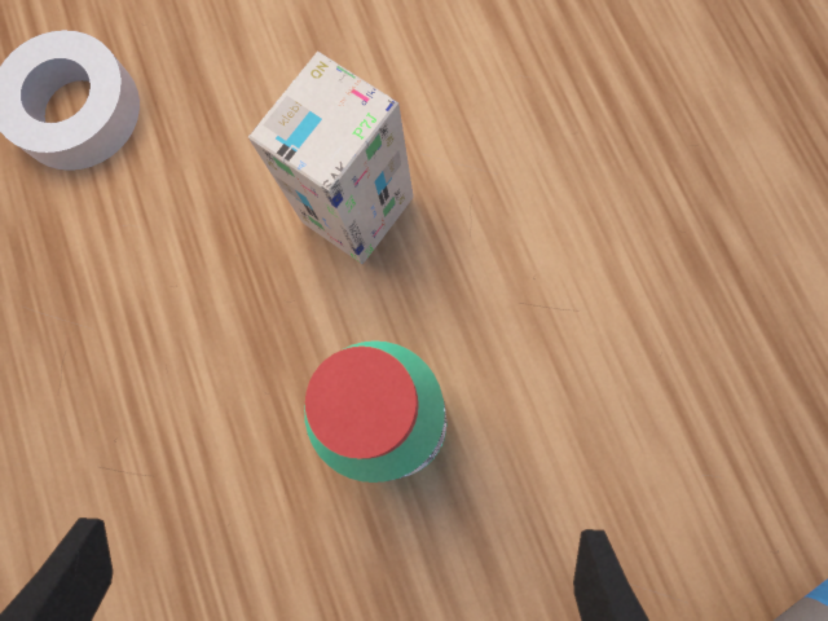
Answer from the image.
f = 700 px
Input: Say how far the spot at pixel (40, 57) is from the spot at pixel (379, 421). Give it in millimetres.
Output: 250
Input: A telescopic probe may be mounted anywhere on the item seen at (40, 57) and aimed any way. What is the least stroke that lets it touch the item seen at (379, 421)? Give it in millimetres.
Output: 158
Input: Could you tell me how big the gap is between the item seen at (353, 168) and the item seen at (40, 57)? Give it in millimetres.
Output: 94
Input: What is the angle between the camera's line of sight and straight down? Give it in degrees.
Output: 13
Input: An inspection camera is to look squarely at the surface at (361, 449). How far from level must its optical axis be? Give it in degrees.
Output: 90
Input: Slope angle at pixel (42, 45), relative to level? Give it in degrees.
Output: 0
